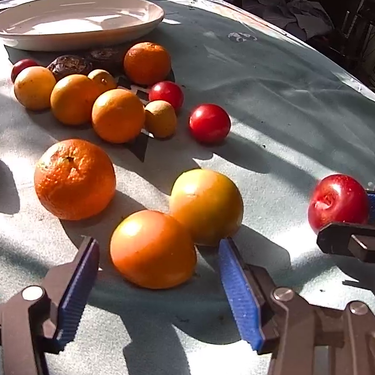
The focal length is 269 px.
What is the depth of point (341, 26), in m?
0.997
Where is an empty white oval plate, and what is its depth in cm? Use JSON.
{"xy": [51, 23], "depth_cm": 34.4}
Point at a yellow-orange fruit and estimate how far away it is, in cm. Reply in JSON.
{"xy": [206, 205], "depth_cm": 12.3}
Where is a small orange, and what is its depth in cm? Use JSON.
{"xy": [152, 248], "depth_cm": 10.6}
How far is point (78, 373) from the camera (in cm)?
8.6
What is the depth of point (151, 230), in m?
0.110
